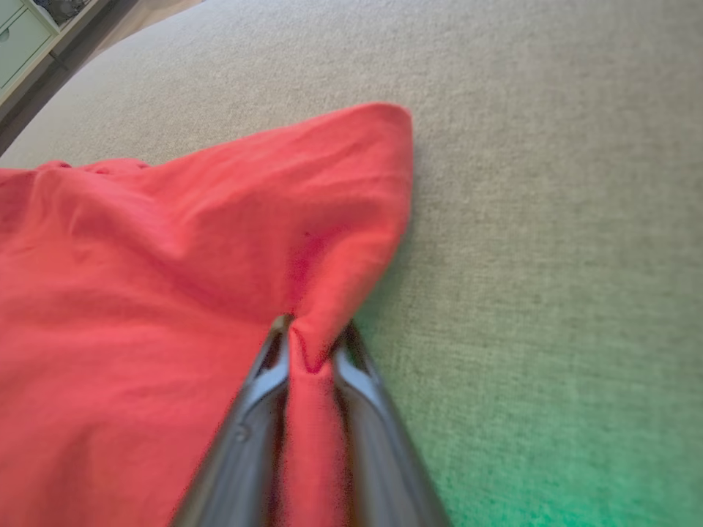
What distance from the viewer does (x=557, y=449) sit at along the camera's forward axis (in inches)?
3.25

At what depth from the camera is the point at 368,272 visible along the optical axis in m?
0.10

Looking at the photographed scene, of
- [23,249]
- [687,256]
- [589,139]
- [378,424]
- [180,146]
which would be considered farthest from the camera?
[180,146]

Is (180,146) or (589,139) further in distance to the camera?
(180,146)

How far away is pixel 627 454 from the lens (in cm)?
7.9

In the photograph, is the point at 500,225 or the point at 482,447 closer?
the point at 482,447

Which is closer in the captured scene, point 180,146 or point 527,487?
point 527,487

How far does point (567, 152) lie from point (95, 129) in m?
0.28

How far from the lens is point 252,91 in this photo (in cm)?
18.2

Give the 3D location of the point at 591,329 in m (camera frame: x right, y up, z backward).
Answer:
(0.055, -0.015, -0.091)

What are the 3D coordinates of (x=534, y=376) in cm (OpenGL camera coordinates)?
(4.2, -2.6, -9.0)

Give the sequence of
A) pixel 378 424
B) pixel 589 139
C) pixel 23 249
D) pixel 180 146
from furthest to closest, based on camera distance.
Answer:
pixel 180 146
pixel 23 249
pixel 589 139
pixel 378 424

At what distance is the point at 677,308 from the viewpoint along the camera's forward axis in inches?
3.45

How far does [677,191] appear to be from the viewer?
0.10 m

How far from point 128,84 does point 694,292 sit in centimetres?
33.3

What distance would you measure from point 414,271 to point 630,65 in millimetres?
96

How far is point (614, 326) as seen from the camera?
90mm

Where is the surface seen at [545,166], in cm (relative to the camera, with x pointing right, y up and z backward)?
(5.6, 2.8, -11.3)

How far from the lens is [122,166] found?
0.15 metres

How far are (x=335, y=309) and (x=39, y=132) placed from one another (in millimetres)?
356

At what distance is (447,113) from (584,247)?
66 mm

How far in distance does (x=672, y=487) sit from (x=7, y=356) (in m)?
0.18

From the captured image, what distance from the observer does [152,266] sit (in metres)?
0.12
